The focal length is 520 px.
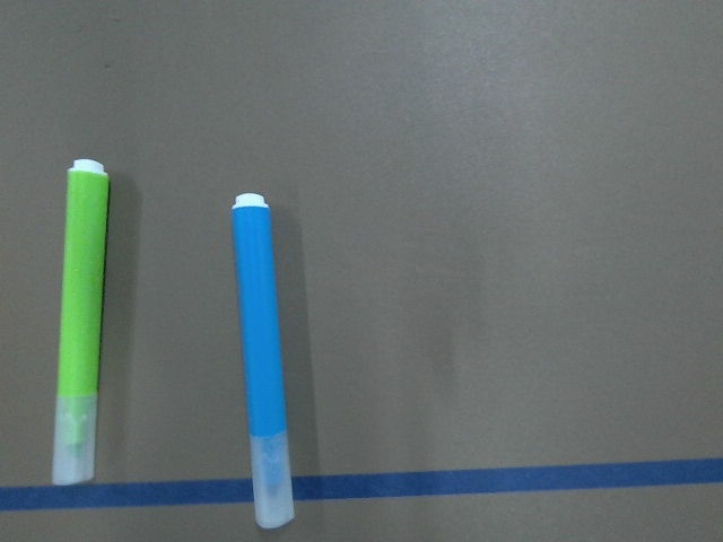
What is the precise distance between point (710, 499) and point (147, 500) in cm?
21.2

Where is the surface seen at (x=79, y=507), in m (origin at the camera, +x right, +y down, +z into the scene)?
(-0.108, 0.092, 0.199)

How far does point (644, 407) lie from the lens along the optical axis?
19.6cm

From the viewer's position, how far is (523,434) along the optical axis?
19.7cm

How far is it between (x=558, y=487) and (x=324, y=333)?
0.345 feet

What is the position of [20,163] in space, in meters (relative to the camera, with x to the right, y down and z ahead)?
(-0.135, -0.042, 0.206)

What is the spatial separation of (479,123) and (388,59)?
4.4 cm

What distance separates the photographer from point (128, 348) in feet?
0.66

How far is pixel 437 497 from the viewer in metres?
0.20

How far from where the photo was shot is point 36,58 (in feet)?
0.68

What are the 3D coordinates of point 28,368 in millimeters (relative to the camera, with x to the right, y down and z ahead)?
(-130, 39, 203)

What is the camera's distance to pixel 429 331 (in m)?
0.20

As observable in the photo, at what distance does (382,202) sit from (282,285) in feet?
0.16

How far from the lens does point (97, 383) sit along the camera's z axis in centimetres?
20.0

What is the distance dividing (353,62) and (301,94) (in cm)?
2.4

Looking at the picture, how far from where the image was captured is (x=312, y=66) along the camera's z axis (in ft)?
0.67

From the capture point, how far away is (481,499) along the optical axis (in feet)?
0.64

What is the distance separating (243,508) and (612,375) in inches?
5.85
